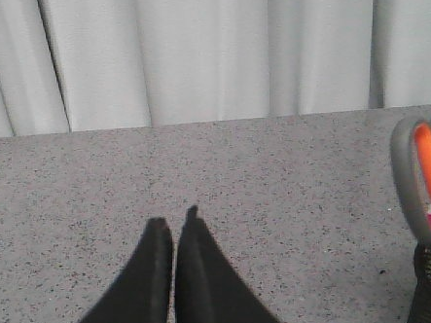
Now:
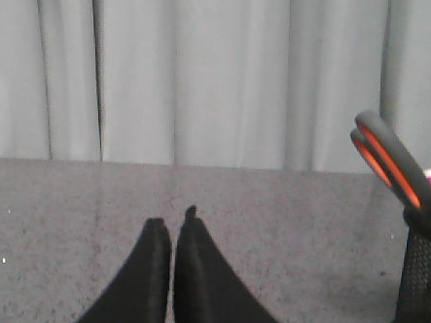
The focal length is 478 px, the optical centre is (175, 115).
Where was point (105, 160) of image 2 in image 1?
[74, 129]
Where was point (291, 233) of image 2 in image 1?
[282, 217]
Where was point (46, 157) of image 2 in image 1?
[7, 133]
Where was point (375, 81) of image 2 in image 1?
[368, 8]
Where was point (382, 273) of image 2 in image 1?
[382, 267]
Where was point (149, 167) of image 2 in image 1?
[123, 133]
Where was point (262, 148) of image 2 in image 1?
[244, 96]
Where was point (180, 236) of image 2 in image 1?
on the gripper
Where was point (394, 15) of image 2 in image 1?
out of view
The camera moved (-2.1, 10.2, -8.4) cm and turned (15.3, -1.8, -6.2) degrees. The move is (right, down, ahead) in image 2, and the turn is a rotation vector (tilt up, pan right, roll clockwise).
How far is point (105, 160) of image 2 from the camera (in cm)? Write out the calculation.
In image 1: (74, 129)
Lens distortion: small
Without the rotation = (74, 129) rotated by (-15.3, 1.8, 6.2) degrees = (78, 249)
Disparity in y = 249 - 160 = 89 px
Pixels from centre = 249 - 115 = 134 px
Depth = (focal length * move down - pixels from centre * move ahead) / disparity = (478 * 10.2 - 134 * (-8.4)) / 89 = (4875.6 - (-1125.6)) / 89 = 6001.2 / 89 = 67.4 cm
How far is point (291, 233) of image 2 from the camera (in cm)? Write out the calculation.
In image 1: (282, 217)
Lens distortion: small
Without the rotation = (282, 217) rotated by (-15.3, 1.8, 6.2) degrees = (290, 377)
Disparity in y = 377 - 233 = 144 px
Pixels from centre = 377 - 115 = 262 px
Depth = (focal length * move down - pixels from centre * move ahead) / disparity = (478 * 10.2 - 262 * (-8.4)) / 144 = (4875.6 - (-2200.8)) / 144 = 7076.4 / 144 = 49.1 cm
